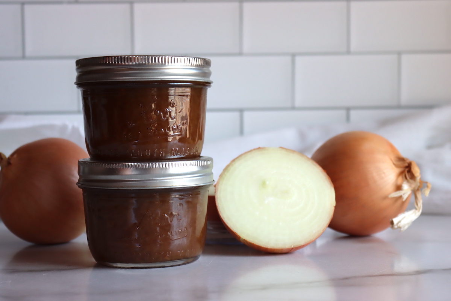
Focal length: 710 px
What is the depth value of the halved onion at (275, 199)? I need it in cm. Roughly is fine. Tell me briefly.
Around 43 centimetres.

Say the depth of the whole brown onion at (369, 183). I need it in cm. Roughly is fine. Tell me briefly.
Roughly 45 centimetres from the viewpoint.

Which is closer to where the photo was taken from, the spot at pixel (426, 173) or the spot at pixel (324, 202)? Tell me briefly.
the spot at pixel (324, 202)

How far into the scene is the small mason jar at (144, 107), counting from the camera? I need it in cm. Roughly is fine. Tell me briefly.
It's 38 centimetres away.

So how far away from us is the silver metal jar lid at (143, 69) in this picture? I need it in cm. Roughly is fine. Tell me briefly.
Roughly 38 centimetres.

